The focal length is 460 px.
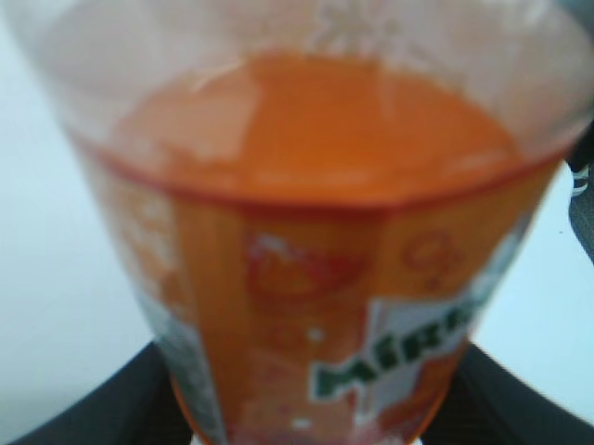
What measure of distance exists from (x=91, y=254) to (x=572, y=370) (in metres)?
0.211

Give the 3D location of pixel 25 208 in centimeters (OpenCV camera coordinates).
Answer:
(-13.7, 0.0, 23.3)

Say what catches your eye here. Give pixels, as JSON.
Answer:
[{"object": "bottle", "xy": [306, 233]}]

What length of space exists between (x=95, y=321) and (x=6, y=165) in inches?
4.34

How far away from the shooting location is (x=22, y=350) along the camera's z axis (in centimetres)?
18.6

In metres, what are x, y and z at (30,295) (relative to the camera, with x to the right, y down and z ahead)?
(-0.117, 0.039, 0.202)

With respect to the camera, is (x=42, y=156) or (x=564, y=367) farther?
(x=42, y=156)

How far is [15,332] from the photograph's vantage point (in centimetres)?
19.1

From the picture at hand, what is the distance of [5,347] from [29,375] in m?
0.018

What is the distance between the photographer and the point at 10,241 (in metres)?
0.221

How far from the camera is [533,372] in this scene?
0.178m

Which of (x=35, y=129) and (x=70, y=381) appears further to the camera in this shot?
(x=35, y=129)

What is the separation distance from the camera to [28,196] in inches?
9.37

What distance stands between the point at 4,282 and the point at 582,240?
26.9 cm

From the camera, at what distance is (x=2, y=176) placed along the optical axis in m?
0.244

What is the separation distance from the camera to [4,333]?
7.52 inches

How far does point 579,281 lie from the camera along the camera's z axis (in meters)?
0.206
